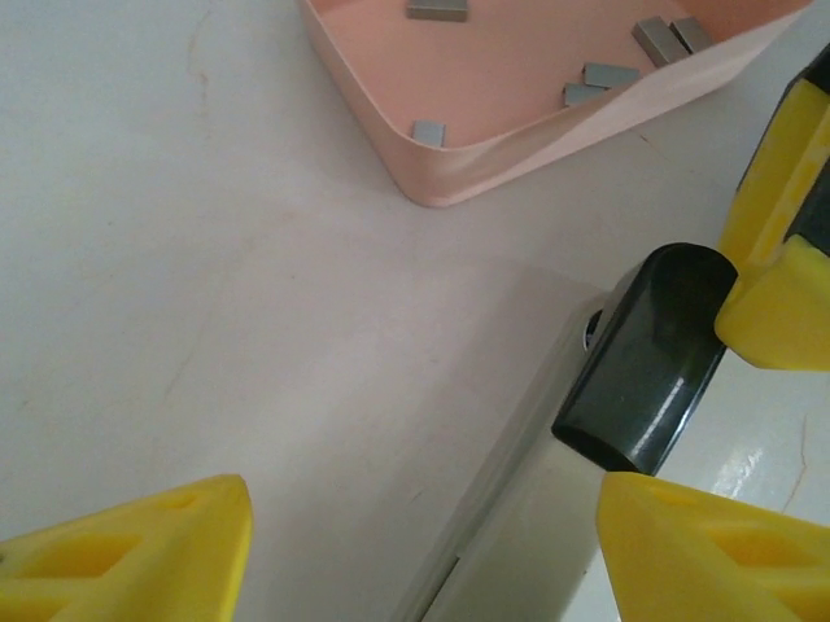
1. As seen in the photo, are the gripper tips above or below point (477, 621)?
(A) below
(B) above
(B) above
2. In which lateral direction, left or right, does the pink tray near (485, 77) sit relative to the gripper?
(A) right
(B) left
(A) right
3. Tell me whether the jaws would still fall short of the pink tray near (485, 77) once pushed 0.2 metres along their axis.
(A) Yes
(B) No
(B) No
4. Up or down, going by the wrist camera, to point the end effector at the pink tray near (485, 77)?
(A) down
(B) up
(B) up
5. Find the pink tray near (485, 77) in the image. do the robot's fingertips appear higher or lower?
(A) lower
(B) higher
(A) lower
